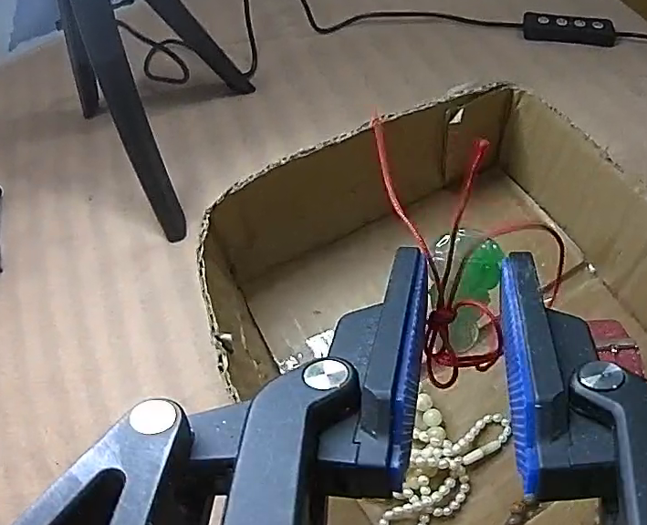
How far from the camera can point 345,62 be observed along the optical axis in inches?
14.25

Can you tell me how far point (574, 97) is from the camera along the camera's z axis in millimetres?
322

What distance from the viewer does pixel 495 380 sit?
238 millimetres

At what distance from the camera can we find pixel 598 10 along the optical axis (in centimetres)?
37.0

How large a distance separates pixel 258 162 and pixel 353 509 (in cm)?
20.1

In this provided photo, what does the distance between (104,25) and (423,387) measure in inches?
8.70

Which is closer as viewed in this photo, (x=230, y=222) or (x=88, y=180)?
(x=230, y=222)

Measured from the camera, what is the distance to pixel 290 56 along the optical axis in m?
0.371

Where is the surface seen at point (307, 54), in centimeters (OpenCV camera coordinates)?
(-1.4, -14.2, 37.1)

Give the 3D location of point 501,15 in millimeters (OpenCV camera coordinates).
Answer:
(129, -183, 372)

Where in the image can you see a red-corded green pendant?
(480, 269)

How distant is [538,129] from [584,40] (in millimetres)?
157

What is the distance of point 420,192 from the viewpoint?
0.936 feet

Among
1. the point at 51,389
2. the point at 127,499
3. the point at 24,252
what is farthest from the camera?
the point at 24,252

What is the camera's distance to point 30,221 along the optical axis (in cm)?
32.3

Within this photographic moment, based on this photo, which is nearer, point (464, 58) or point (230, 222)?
point (230, 222)

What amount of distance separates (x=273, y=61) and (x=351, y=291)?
0.189m

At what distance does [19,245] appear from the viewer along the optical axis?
31.5cm
